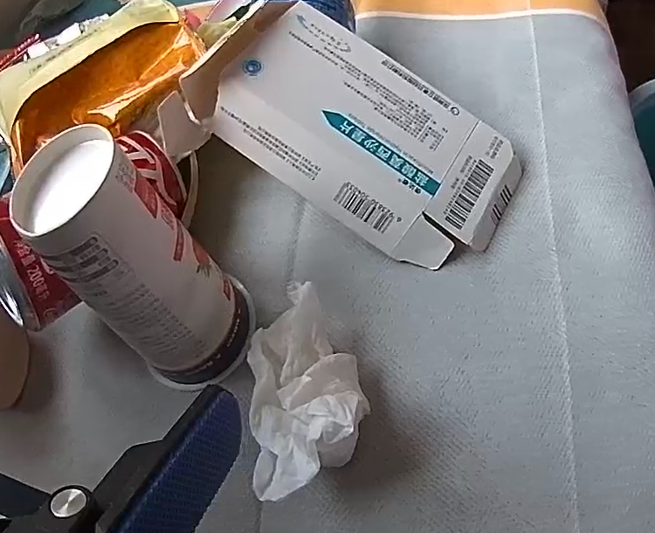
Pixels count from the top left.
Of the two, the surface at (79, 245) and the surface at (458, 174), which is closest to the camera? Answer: Between the surface at (458, 174) and the surface at (79, 245), the nearer to the camera turns out to be the surface at (79, 245).
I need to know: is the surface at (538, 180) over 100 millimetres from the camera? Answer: Yes
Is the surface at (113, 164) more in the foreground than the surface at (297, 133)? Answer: Yes
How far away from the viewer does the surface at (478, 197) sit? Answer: The camera is separated from the surface at (478, 197) by 227 millimetres.
